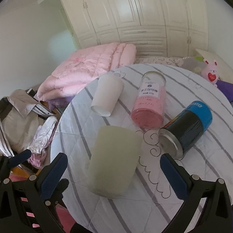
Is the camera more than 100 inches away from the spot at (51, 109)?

no

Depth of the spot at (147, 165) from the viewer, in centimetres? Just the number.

18.2

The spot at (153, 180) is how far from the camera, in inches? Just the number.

6.4

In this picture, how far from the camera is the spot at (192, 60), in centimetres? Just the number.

88.9

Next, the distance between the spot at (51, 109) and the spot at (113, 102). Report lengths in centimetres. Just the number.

116.8

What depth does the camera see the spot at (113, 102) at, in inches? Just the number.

10.3

